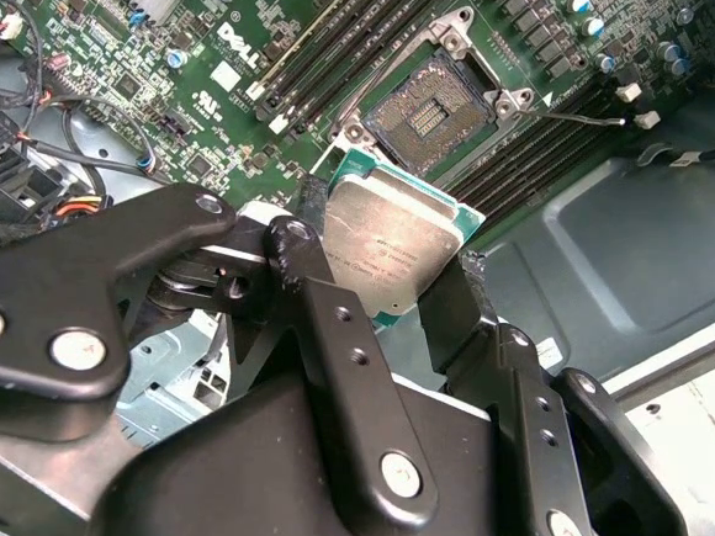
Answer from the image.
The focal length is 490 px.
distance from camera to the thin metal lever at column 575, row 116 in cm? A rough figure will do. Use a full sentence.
The distance between the lens and the thin metal lever at column 575, row 116 is 27 cm.
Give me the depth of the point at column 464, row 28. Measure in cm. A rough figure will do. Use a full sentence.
The point at column 464, row 28 appears at a camera distance of 25 cm.
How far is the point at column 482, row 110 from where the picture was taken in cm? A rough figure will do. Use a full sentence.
The distance between the lens and the point at column 482, row 110 is 28 cm.
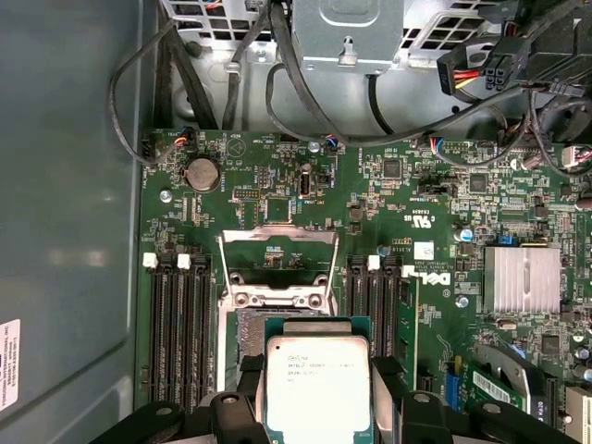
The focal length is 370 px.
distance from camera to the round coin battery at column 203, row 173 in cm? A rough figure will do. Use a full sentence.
The distance between the lens and the round coin battery at column 203, row 173 is 23 cm.
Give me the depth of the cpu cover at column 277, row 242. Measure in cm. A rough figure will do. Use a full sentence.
The cpu cover at column 277, row 242 appears at a camera distance of 24 cm.
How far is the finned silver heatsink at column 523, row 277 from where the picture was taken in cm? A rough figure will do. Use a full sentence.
The distance between the lens and the finned silver heatsink at column 523, row 277 is 23 cm.
